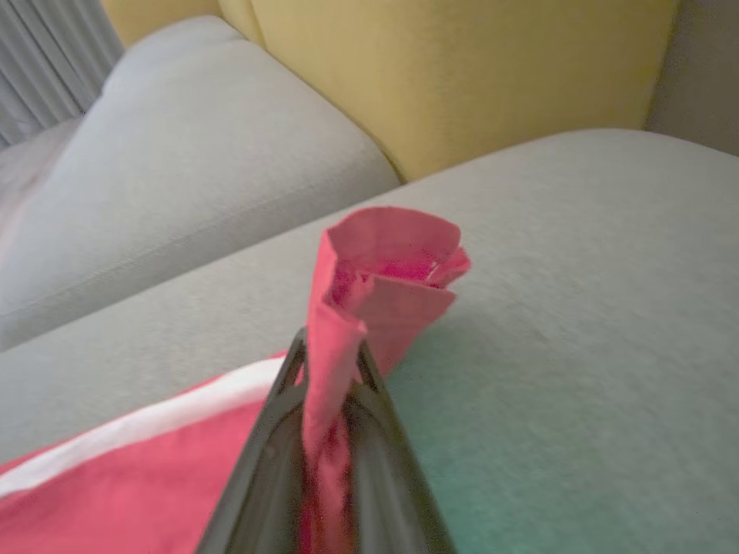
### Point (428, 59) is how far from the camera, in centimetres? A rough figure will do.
approx. 40 centimetres

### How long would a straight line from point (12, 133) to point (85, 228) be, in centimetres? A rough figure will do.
approx. 342 centimetres

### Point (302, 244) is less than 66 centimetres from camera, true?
yes

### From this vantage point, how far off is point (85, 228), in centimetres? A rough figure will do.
approx. 44 centimetres

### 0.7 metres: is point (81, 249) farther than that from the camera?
no

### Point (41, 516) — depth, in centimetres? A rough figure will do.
approx. 13 centimetres

